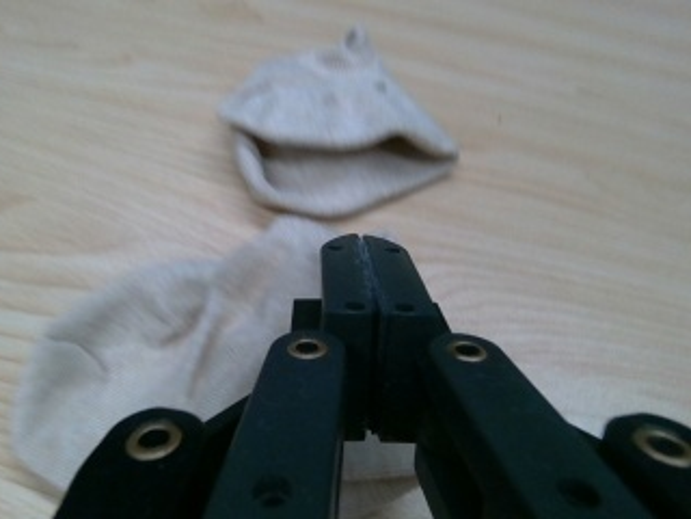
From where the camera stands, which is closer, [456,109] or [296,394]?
[296,394]

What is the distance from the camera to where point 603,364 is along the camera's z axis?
0.510ft

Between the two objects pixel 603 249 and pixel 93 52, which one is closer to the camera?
pixel 603 249

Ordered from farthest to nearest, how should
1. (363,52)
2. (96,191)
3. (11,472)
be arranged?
1. (363,52)
2. (96,191)
3. (11,472)

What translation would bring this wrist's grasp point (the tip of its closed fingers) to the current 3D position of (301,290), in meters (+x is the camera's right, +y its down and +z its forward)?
(-0.016, 0.003, 0.023)

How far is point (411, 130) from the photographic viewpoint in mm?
183

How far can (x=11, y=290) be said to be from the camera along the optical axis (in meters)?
0.152

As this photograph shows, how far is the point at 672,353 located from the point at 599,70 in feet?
0.543

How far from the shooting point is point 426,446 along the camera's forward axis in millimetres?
76

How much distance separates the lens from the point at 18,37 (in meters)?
0.235

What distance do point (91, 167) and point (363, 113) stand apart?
0.113 meters

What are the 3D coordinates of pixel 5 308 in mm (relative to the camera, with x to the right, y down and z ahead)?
(-112, 16, 148)

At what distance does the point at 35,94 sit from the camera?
0.691 ft

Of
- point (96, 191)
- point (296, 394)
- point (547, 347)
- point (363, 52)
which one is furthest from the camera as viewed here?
point (363, 52)

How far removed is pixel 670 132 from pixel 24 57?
318 millimetres

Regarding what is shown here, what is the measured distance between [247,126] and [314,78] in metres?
0.043

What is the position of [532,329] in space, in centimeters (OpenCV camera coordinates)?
(6.2, 2.4, 16.0)

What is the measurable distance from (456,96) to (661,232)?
0.352ft

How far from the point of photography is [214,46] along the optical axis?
0.794 ft

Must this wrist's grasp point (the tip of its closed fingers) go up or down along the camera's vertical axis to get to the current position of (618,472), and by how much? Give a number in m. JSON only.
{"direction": "down", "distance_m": 0.019}

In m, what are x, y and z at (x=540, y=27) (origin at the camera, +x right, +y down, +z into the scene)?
(0.114, -0.136, 0.279)

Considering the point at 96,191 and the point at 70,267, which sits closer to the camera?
the point at 70,267

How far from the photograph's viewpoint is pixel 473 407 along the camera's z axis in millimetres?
61

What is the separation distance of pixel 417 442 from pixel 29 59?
0.853ft

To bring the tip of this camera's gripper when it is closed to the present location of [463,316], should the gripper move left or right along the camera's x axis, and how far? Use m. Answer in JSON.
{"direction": "right", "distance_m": 0.037}

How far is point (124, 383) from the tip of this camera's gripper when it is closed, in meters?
0.068

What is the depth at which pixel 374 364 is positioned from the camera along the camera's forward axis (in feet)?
0.271
